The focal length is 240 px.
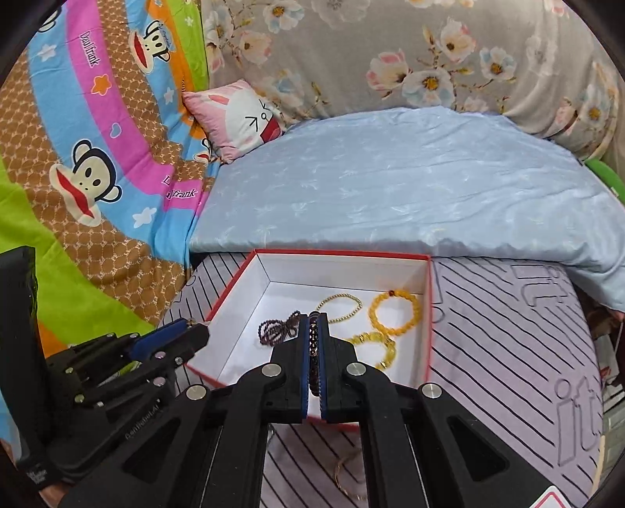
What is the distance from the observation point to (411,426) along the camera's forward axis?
0.06 meters

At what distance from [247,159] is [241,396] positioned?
83.2 cm

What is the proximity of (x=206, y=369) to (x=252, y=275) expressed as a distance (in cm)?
14.1

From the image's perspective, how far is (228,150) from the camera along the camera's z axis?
30.96 inches

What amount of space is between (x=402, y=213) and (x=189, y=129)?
0.78 meters

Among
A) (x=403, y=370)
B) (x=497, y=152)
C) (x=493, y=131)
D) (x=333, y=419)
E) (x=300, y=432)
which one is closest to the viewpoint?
(x=333, y=419)

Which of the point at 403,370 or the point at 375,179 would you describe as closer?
the point at 403,370

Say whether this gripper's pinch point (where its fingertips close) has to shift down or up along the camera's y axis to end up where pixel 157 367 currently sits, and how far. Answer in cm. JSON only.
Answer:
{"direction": "down", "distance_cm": 2.0}

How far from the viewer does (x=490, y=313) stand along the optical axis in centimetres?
23.2

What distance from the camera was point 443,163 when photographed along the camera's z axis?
46.8 centimetres

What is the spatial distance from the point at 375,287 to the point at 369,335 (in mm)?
68

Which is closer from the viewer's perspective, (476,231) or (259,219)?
(476,231)

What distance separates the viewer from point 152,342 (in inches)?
5.48

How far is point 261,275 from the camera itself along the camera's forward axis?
1.135 ft

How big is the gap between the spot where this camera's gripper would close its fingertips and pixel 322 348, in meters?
0.04

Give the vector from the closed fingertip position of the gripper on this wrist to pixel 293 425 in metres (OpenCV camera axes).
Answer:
(-0.021, 0.127, 0.074)

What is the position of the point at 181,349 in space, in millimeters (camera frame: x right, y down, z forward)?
(-85, 55, 131)

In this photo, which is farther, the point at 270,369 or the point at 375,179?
the point at 375,179

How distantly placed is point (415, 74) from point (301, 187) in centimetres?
73.6

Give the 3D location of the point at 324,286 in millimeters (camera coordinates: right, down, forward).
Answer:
(14, 32, 332)

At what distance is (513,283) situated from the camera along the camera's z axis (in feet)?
0.81

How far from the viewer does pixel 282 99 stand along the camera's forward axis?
0.90 m

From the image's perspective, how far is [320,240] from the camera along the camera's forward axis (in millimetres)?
357

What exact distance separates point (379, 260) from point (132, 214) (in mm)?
533

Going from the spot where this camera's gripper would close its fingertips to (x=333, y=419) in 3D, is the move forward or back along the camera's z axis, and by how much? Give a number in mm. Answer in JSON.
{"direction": "back", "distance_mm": 64}

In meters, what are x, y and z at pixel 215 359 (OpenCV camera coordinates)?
(-0.118, 0.116, 0.258)

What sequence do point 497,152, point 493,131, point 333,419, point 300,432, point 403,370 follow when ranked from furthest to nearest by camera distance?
point 493,131, point 497,152, point 403,370, point 300,432, point 333,419
